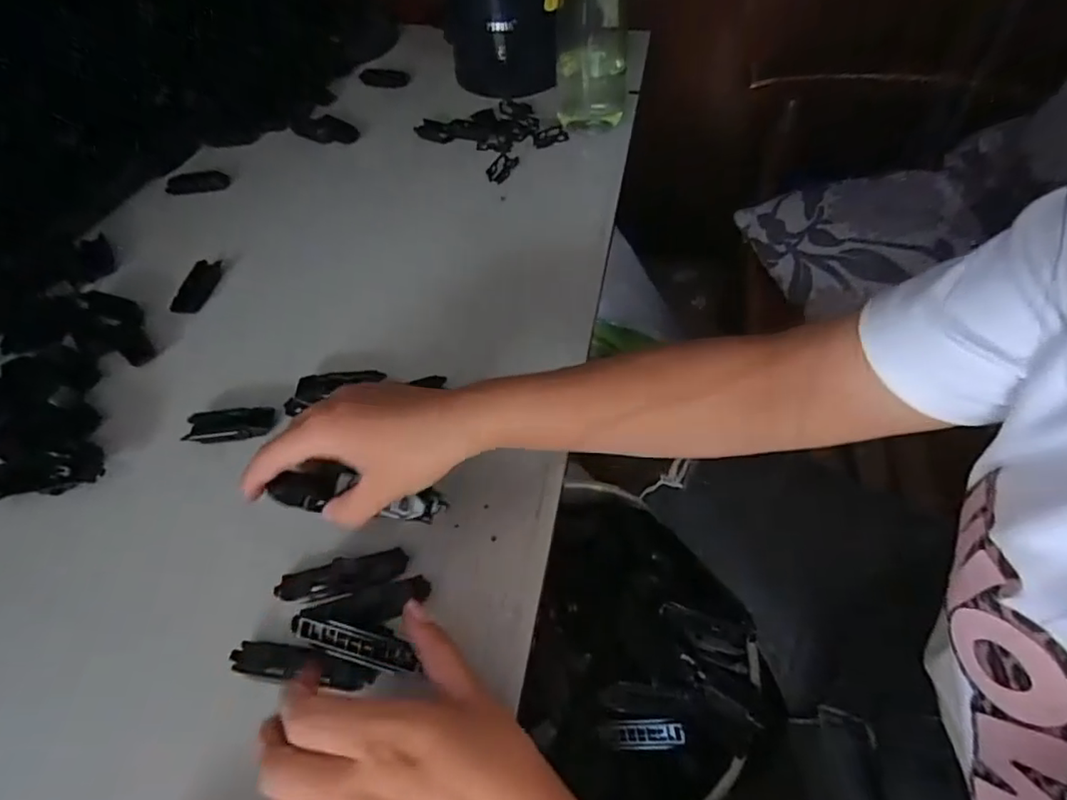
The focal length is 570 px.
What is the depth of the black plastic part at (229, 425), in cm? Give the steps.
Opposite edges: (189, 428), (278, 420)
Physical size ≈ 6.7 cm
Size in the image = √((278 - 189)² + (428 - 420)²) = 89 px
Distance = focal length · physical size / size in the image = 570 · 6.7 / 89 = 42.9 cm
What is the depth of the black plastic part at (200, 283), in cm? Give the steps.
Opposite edges: (218, 259), (184, 314)
Physical size ≈ 6.0 cm
Size in the image = √((218 - 184)² + (314 - 259)²) = 65 px
Distance = focal length · physical size / size in the image = 570 · 6.0 / 65 = 52.6 cm
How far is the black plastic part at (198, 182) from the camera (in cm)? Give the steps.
Opposite edges: (165, 186), (231, 178)
Physical size ≈ 7.5 cm
Size in the image = √((231 - 165)² + (186 - 178)²) = 66 px
Distance = focal length · physical size / size in the image = 570 · 7.5 / 66 = 64.8 cm
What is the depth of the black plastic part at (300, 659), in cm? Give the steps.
Opposite edges: (230, 655), (377, 675)
Physical size ≈ 8.6 cm
Size in the image = √((377 - 230)² + (675 - 655)²) = 148 px
Distance = focal length · physical size / size in the image = 570 · 8.6 / 148 = 33.1 cm
